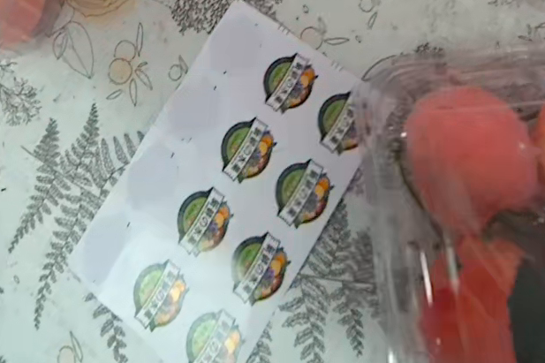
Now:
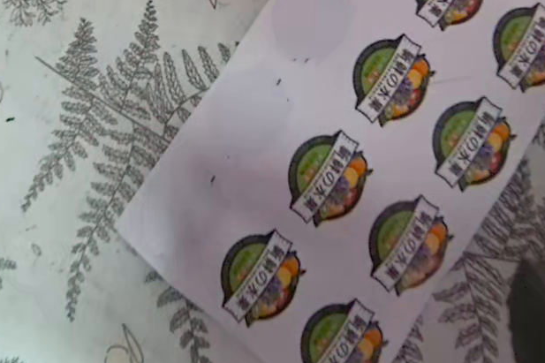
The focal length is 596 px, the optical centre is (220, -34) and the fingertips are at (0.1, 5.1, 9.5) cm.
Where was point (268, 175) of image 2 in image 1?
[164, 220]
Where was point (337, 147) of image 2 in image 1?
[210, 199]
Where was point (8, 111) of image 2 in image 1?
[2, 184]
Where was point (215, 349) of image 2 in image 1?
[130, 348]
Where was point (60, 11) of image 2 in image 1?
[37, 114]
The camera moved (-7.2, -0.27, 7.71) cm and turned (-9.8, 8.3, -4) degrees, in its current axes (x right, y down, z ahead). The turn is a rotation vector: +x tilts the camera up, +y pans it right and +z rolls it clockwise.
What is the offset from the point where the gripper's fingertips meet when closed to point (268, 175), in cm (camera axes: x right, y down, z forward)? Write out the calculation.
Match in image 1: (164, 220)
Lens distortion: small
Corrected for the turn = (164, 220) rotated by (9.8, -8.3, 4) degrees = (67, 104)
Disparity in x = 67 - 268 = -201 px
Pixels from centre = 67 - 220 = -153 px
Depth = (focal length * move right - pixels from centre * move ahead) / disparity = (596 * (-7.2) - (-153) * 7.71) / (-201) = (-4291.2 - (-1179.63)) / (-201) = -3111.57 / (-201) = 15.5 cm
Right of the camera: about 1.3 cm
Down from the camera: about 5.1 cm
Offset = (right, down, depth) - fingertips = (1.3, 5.1, 15.5) - (0.1, 5.1, 9.5) = (1.2, 0.0, 6.0) cm
Is that point where the fingertips would close? no
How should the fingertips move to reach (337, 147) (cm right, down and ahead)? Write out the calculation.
Match in image 1: (210, 199)
Lens distortion: small
Corrected for the turn = (210, 199) rotated by (9.8, -8.3, 4) degrees = (113, 86)
Disparity in x = 113 - 337 = -224 px
Pixels from centre = 113 - 220 = -107 px
Depth = (focal length * move right - pixels from centre * move ahead) / disparity = (596 * (-7.2) - (-107) * 7.71) / (-224) = (-4291.2 - (-824.97)) / (-224) = -3466.23 / (-224) = 15.5 cm
Right of the camera: about 3.0 cm
Down from the camera: about 4.4 cm
Offset = (right, down, depth) - fingertips = (3.0, 4.4, 15.5) - (0.1, 5.1, 9.5) = (2.9, -0.7, 6.0) cm
Is that point where the fingertips would close? no
